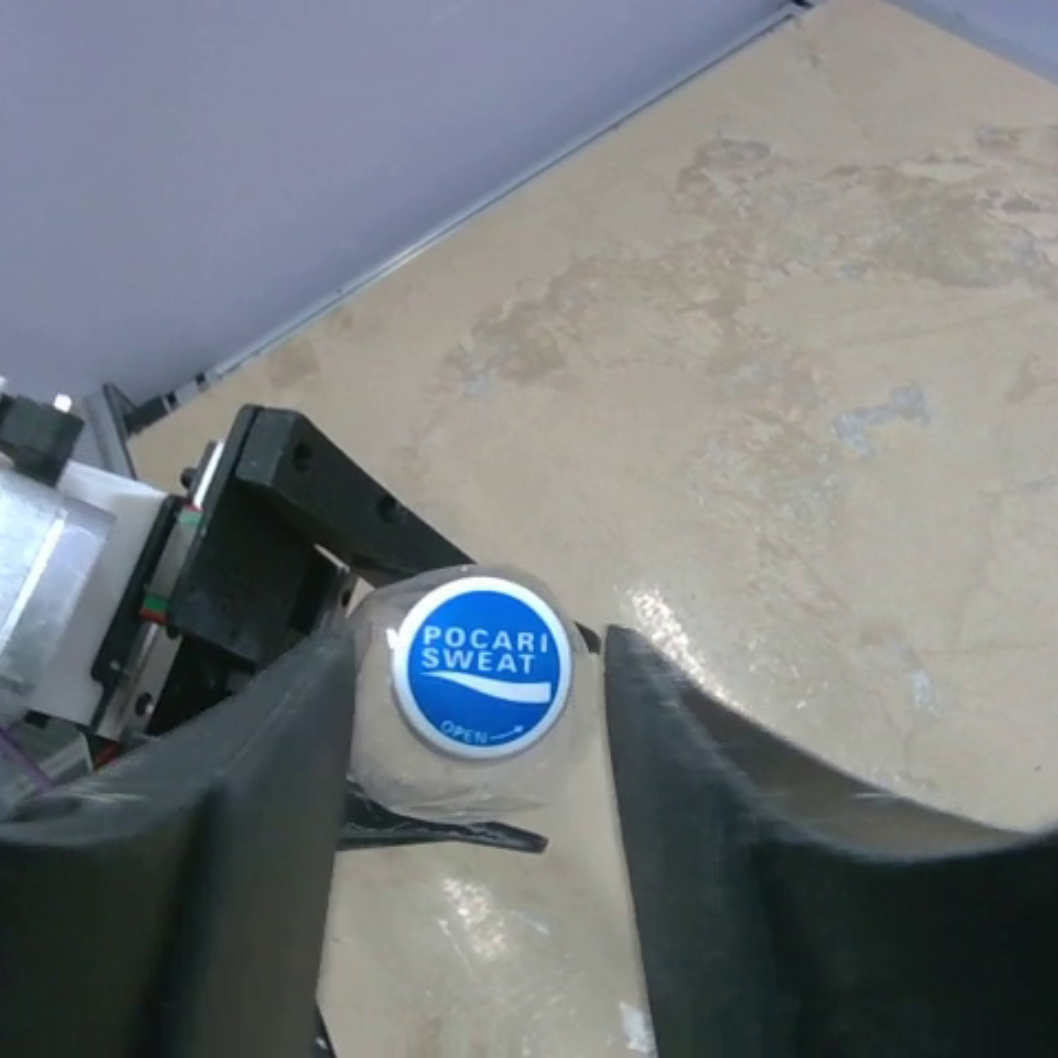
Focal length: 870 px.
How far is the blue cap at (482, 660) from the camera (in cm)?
13.3
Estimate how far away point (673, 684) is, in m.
0.113
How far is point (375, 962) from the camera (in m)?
0.443
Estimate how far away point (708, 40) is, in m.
0.750
